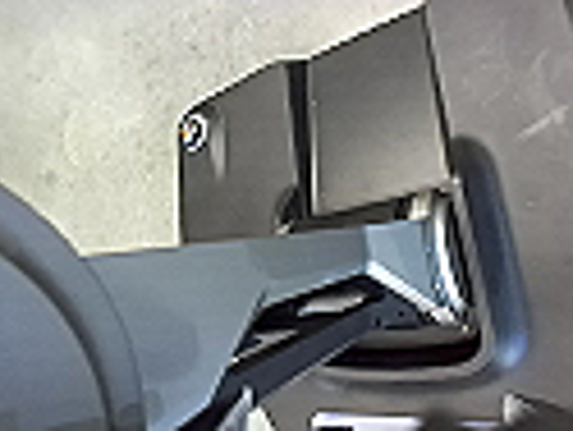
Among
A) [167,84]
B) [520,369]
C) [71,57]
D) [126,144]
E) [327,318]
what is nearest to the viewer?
[327,318]

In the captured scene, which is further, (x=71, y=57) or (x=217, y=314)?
(x=71, y=57)

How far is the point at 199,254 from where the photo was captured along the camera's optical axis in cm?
16.4

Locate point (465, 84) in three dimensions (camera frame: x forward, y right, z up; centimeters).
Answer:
(40.9, 18.3, 13.4)

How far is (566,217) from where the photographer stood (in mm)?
341

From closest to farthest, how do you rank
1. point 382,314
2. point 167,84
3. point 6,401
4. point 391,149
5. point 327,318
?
point 6,401 → point 327,318 → point 382,314 → point 391,149 → point 167,84

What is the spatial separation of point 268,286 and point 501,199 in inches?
11.02

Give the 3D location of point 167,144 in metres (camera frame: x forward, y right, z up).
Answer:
(1.091, -0.303, 0.183)

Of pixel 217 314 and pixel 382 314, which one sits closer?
pixel 217 314

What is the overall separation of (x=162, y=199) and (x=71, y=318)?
1029 millimetres

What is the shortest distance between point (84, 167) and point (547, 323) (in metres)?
1.29

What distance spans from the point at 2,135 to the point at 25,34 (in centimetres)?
37.2

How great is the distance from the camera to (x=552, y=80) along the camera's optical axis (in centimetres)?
36.4

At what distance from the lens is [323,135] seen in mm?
557

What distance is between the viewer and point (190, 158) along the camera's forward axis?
650 millimetres

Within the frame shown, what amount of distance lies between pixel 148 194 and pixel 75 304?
3.504 ft

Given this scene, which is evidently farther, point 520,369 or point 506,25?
point 506,25

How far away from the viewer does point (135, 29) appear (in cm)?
115.5

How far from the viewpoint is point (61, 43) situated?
1.36 meters

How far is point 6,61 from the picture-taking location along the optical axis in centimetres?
156.0

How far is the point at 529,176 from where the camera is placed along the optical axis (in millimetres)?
362

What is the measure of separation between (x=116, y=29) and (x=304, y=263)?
1229 millimetres

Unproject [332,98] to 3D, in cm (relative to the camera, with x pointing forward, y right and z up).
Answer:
(56.1, 6.3, 16.0)
